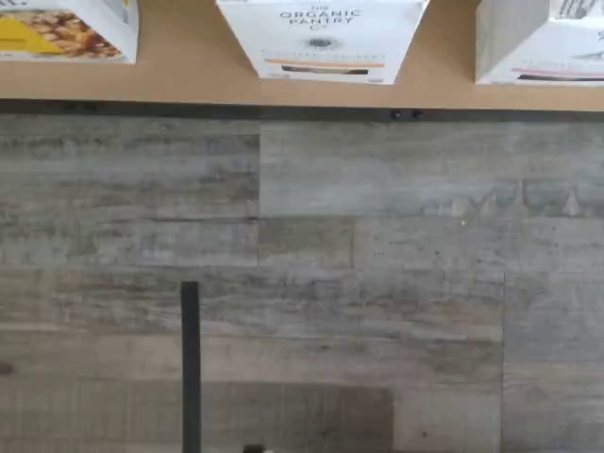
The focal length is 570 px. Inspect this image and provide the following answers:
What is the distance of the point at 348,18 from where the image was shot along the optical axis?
34.6 cm

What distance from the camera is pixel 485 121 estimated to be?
56.8 centimetres

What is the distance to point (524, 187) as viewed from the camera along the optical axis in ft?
1.863

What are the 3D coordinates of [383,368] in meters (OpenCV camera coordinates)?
(0.075, 0.134, 0.581)

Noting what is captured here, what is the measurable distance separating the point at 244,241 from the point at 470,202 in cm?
23.2

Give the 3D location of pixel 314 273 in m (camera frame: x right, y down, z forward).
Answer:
(0.005, 0.037, 0.582)

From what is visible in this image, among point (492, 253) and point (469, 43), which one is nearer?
point (469, 43)

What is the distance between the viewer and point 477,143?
57.0 cm

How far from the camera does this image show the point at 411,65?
50.0cm

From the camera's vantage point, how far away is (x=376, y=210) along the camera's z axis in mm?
577

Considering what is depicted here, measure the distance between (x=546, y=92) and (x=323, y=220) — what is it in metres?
0.235

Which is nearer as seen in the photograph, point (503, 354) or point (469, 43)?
point (469, 43)

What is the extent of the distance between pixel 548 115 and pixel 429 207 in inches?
5.65

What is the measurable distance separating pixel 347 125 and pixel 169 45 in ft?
0.609

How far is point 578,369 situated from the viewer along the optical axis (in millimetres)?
569

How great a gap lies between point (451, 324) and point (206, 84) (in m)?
0.331

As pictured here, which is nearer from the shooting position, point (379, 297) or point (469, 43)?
point (469, 43)

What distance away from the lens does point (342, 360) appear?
58.3 cm

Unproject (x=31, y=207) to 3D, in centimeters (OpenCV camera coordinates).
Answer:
(-29.0, -3.1, 59.7)

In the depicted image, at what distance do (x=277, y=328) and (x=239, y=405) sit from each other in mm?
89

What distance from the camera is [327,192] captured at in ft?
1.901
